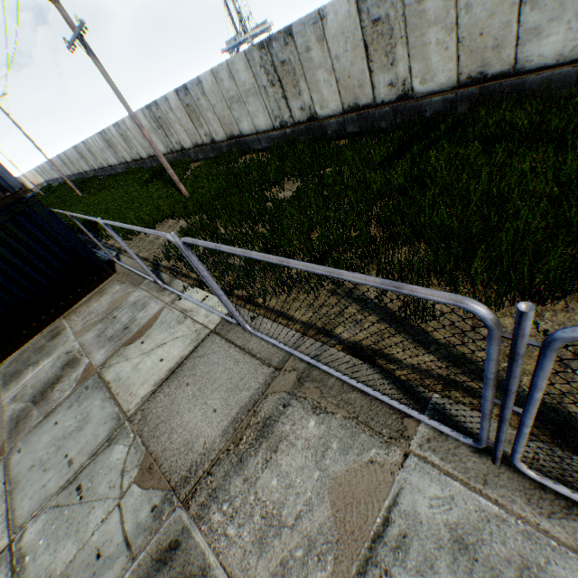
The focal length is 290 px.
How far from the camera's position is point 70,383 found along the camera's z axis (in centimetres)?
628

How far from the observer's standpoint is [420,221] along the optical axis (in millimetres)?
5047

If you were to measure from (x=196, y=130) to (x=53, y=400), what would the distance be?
15310 mm

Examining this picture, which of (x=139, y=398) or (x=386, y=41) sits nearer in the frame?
(x=139, y=398)

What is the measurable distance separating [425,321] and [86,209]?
23955 mm

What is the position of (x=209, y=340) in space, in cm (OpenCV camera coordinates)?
(-151, 97, 552)

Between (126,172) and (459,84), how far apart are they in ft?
86.5

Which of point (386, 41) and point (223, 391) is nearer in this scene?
point (223, 391)

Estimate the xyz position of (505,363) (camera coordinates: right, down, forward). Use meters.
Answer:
(2.57, 0.88, 3.43)

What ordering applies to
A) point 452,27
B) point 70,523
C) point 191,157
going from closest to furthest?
point 70,523, point 452,27, point 191,157

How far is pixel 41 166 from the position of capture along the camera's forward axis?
52969mm

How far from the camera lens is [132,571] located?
323cm

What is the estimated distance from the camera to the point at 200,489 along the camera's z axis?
3588mm

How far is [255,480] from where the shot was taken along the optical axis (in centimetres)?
341

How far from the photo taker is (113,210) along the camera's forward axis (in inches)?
631

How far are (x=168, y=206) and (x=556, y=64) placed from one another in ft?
42.4

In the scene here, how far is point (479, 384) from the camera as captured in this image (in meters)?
3.38

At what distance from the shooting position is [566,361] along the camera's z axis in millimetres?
3205

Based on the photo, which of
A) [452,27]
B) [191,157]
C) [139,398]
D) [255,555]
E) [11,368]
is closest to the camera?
[255,555]

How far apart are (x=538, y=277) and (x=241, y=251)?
3967 millimetres

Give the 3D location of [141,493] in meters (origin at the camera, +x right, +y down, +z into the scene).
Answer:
(-1.96, 2.72, 3.85)

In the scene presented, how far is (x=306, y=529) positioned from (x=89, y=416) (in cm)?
452
